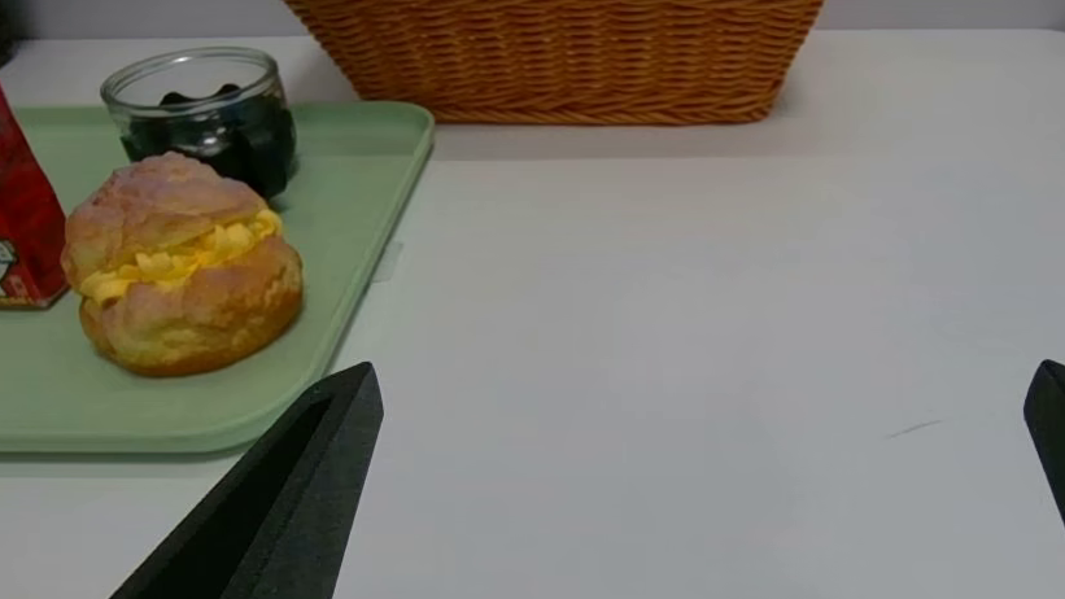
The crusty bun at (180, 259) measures 71 mm across.
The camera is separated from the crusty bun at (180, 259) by 274 mm.
